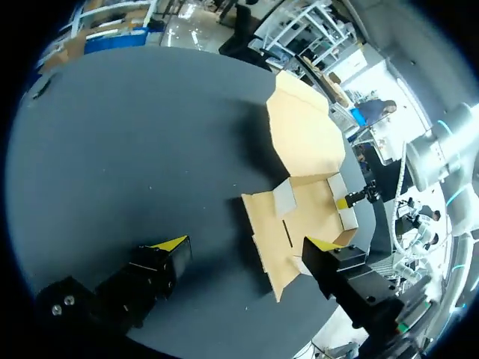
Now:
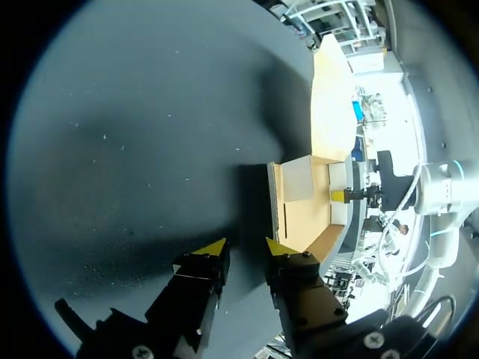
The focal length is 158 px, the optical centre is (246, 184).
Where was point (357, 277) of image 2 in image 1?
[402, 280]
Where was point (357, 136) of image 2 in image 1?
[366, 142]
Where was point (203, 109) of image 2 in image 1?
[199, 164]
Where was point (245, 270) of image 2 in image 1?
[252, 274]
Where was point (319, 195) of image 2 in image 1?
[321, 208]
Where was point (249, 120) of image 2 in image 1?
[235, 163]
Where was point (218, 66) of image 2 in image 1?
[204, 130]
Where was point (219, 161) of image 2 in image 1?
[216, 196]
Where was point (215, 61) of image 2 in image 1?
[202, 127]
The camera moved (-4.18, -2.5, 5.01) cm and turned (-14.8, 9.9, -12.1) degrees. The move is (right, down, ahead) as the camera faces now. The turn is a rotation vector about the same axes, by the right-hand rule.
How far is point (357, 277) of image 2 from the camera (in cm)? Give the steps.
Match in image 1: (402, 280)
Lens distortion: too large to triangulate
Estimated depth ≈ 141.6 cm
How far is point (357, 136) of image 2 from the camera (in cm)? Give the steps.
Match in image 1: (366, 142)
Lens distortion: too large to triangulate
Estimated depth ≈ 316.6 cm
